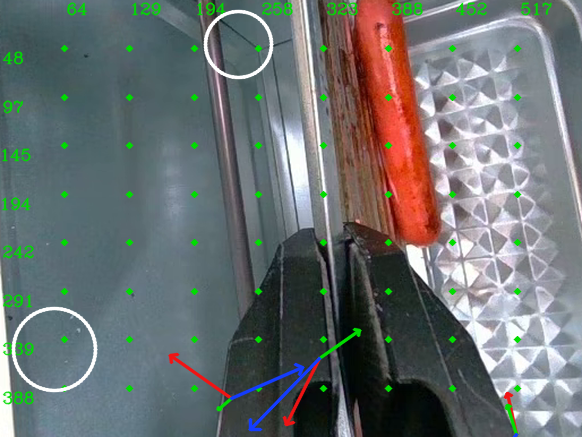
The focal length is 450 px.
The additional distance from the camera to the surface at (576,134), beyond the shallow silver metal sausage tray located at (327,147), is thirteen centimetres.
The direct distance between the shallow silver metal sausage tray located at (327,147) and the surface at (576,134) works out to nineteen centimetres.
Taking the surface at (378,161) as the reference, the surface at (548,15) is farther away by six centimetres.
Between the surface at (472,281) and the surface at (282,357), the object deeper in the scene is the surface at (472,281).
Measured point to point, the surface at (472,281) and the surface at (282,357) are twenty centimetres apart.
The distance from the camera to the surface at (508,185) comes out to twenty-four centimetres.
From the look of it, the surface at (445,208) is twenty-four centimetres from the camera.
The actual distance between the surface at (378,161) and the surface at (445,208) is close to ten centimetres.
